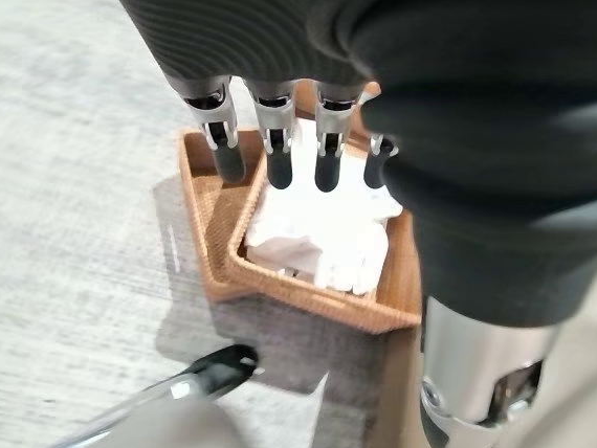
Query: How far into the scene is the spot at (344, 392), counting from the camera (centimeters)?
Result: approximately 56.6 centimeters
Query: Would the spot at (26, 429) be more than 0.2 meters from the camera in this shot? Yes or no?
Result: yes
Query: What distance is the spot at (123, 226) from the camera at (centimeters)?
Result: approximately 57.6 centimeters
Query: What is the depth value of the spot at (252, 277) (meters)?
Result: approximately 0.414 meters
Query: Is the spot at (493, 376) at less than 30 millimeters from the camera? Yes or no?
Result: no
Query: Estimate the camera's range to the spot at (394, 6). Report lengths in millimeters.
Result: approximately 50 millimeters
